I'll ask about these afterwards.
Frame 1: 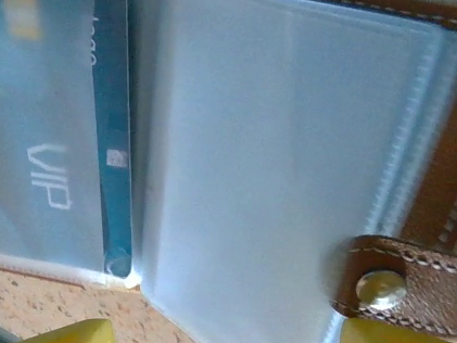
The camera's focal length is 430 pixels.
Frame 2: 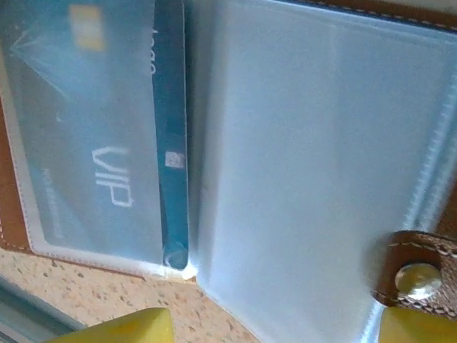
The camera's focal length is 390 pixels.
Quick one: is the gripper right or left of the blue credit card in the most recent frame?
right
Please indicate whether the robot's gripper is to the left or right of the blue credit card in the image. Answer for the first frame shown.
right
